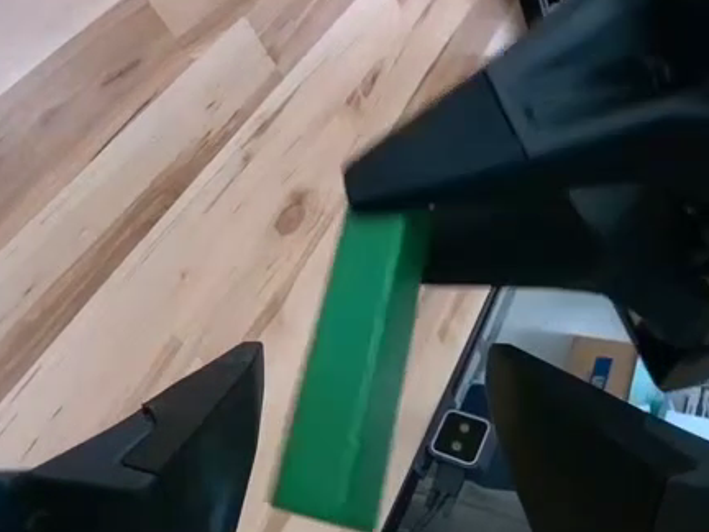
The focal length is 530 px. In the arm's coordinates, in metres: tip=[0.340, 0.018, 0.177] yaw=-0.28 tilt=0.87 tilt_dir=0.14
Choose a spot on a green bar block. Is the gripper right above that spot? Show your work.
Green bar block: at (375, 266)
Spot straight below the gripper: (50, 309)
Error right in the image ≈ -0.004 m
Error up in the image ≈ 0.022 m
Image right, in the arm's axes = (cos(yaw), sin(yaw)) = (cos(-0.28), sin(-0.28)) = (0.961, -0.276)
Image up, in the arm's axes = (-sin(yaw), cos(yaw)) = (0.276, 0.961)
Move = error right × image right + error up × image up = -0.004 × (0.961, -0.276) + 0.022 × (0.276, 0.961) = (0.002, 0.022) m
Target = tip + move = (0.340, 0.018) + (0.002, 0.022) = (0.342, 0.040) m
Distance to move = √(0.002² + 0.022²) = 0.022 m
Lined up (within 0.02 m)? 0.022 ≥ 0.02, so no
